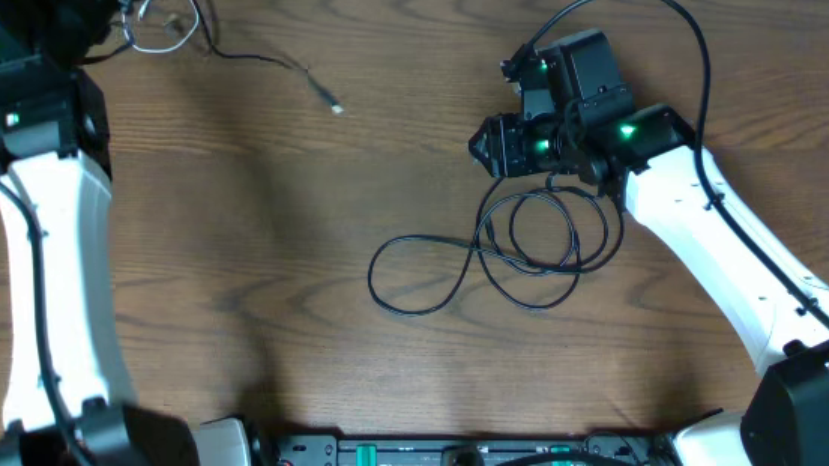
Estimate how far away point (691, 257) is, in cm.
51.0
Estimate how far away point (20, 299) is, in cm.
43.0
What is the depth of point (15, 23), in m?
0.46
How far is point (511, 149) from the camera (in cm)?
70.6
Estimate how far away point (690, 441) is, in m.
0.65
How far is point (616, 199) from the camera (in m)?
0.58
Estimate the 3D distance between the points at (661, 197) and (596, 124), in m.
0.11
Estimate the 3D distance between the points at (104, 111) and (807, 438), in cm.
52.8
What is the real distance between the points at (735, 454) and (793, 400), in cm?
18.9
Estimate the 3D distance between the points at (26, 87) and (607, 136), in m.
0.45
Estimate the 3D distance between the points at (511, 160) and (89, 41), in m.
0.40
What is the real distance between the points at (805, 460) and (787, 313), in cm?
8.9
